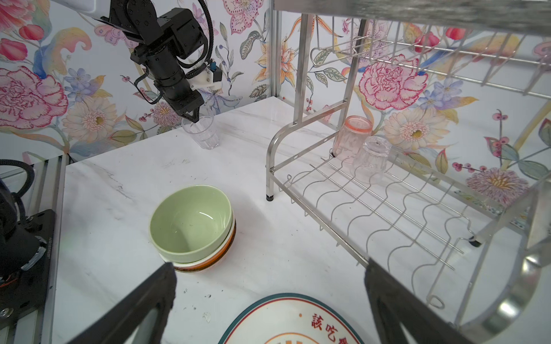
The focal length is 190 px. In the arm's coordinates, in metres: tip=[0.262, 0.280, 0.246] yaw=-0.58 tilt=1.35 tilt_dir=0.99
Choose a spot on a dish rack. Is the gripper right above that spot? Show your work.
Dish rack: pixel (439, 233)
Going straight down, the gripper lands: below the image
Gap right in the image ≈ 0.330 m
Gap up in the image ≈ 0.158 m
Image right, in the arm's axes = (cos(yaw), sin(yaw)) = (cos(-0.58), sin(-0.58)) = (0.836, -0.548)
Image up, in the arm's axes = (-sin(yaw), cos(yaw)) = (0.548, 0.836)
Move = gap right · image right + gap up · image up = 0.330 · (0.836, -0.548) + 0.158 · (0.548, 0.836) = (0.362, -0.049) m
Target = tip + move = (0.262, 0.280) + (0.362, -0.049) = (0.624, 0.231) m
Length of the move = √(0.362² + (-0.049)²) = 0.365 m
Lined up (within 0.02 m)? 0.365 ≥ 0.02, so no
